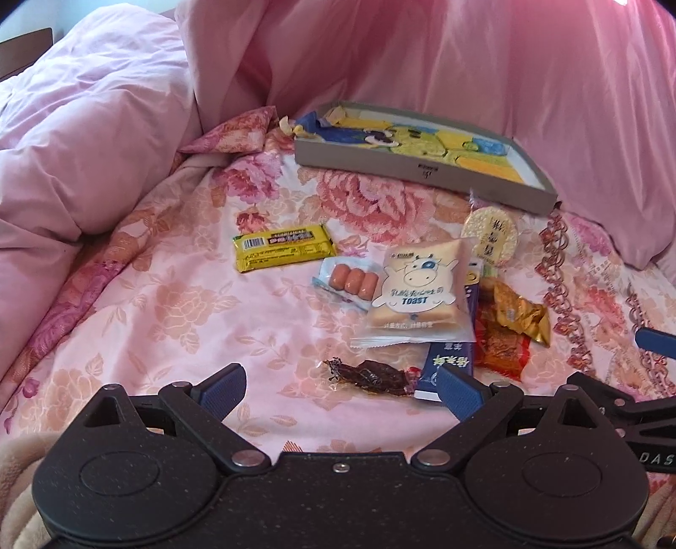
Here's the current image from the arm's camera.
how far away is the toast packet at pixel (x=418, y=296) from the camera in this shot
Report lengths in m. 0.268 m
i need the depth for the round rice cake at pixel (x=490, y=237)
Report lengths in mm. 346 mm
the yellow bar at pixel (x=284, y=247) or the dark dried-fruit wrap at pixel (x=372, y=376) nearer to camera the dark dried-fruit wrap
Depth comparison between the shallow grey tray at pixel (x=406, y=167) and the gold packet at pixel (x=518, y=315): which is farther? the shallow grey tray
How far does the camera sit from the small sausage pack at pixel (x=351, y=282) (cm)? 31.3 cm
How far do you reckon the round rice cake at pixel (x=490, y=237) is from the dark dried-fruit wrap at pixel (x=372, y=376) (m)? 0.228 m
